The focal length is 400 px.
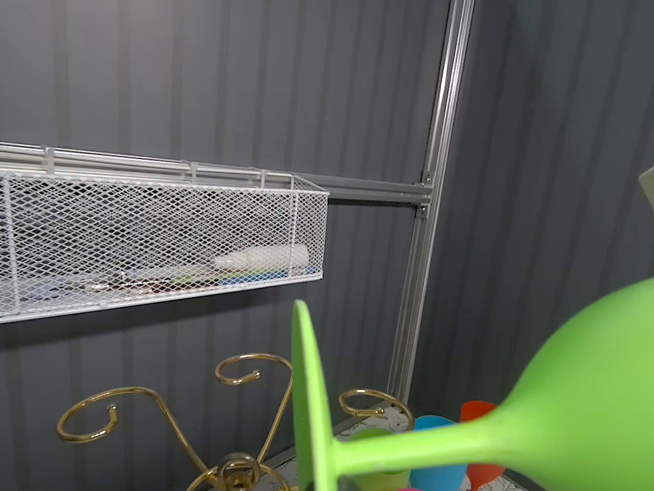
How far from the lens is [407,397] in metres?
0.927

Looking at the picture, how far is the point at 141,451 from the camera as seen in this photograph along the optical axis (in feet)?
1.764

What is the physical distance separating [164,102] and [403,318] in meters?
0.643

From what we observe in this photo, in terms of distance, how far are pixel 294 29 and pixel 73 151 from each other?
32.3 cm

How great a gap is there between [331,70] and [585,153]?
1.399 feet

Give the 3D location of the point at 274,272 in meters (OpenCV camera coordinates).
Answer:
(-0.065, 0.033, 0.495)

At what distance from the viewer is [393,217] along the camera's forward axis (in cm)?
81.0

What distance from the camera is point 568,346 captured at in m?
0.104

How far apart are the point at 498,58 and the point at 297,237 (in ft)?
1.769

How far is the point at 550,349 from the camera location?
0.351 ft

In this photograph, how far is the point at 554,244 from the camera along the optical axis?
687mm

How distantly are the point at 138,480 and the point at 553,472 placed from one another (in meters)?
0.609

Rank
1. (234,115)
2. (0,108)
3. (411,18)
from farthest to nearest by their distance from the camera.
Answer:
(411,18) > (234,115) > (0,108)

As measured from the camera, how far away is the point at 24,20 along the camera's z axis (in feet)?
1.242

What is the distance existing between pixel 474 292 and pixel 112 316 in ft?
2.110

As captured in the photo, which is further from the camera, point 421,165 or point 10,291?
point 421,165

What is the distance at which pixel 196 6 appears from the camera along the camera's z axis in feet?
1.560

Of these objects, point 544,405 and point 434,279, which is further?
point 434,279

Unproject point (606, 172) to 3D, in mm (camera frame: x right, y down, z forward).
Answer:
(440, -104, 629)

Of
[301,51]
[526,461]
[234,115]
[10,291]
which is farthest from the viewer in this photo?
[301,51]

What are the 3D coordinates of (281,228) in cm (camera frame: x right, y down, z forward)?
(-5.3, -1.6, 46.8)

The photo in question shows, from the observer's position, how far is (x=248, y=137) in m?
0.555

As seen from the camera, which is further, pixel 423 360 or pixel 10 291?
pixel 423 360
